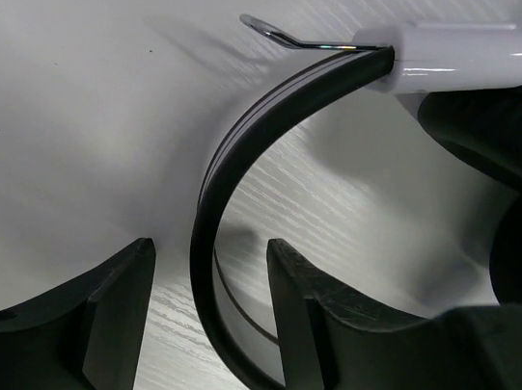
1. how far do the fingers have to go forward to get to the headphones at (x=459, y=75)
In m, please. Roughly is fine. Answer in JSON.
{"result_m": 0.01}
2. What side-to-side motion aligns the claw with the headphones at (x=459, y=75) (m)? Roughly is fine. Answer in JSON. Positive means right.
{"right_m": 0.07}
